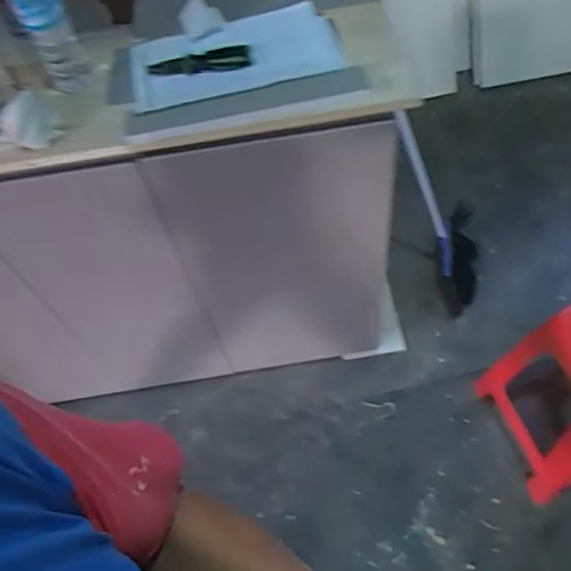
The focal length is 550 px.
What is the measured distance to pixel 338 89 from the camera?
2.679 ft

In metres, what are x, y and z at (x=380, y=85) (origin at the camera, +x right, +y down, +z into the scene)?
(0.140, -0.298, 0.798)

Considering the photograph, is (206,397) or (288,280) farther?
(206,397)

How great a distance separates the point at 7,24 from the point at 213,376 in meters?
0.951

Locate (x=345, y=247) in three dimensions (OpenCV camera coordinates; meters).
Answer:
(0.111, -0.070, 1.006)

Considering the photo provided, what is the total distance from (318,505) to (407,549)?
0.228m

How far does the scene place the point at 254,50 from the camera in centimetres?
86.6

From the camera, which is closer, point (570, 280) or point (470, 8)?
point (570, 280)

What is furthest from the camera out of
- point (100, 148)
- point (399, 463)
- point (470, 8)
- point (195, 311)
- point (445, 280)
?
point (470, 8)

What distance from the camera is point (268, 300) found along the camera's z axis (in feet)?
3.733

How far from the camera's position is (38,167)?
0.836 metres

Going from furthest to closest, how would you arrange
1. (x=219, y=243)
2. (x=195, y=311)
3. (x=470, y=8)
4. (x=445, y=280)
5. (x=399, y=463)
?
(x=470, y=8) → (x=445, y=280) → (x=399, y=463) → (x=195, y=311) → (x=219, y=243)

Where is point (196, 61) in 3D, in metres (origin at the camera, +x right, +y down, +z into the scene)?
(-0.141, -0.355, 0.862)

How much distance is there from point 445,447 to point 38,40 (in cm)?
124.0

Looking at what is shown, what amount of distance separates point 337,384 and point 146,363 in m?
0.520

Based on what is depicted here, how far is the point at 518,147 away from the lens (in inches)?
73.97

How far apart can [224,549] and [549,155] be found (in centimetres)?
185.1

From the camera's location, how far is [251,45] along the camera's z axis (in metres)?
0.878

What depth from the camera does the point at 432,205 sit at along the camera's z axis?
5.086 feet

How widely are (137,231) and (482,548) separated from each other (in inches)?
41.43

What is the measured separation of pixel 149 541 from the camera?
0.380 meters

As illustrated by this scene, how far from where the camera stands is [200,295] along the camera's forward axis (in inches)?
43.56

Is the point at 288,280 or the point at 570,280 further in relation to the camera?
the point at 570,280
